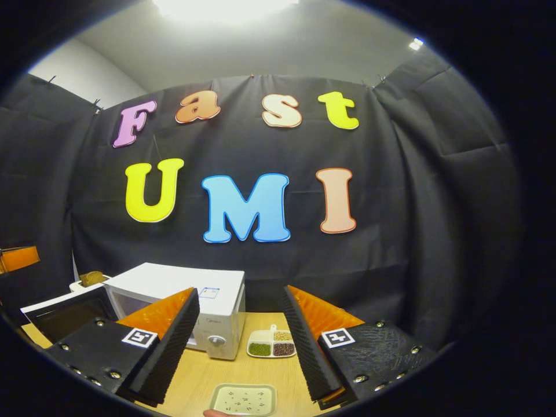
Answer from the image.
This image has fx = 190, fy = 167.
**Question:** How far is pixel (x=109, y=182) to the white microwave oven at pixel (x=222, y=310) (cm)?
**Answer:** ~83.7 cm

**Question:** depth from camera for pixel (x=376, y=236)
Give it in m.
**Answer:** ~0.706 m

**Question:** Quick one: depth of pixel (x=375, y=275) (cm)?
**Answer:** ~67.9 cm

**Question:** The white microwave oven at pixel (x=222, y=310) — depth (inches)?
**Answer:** ~13.2 in

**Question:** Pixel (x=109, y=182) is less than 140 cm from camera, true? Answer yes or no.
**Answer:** Yes

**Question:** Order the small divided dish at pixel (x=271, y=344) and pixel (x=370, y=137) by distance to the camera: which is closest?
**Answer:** The small divided dish at pixel (x=271, y=344)

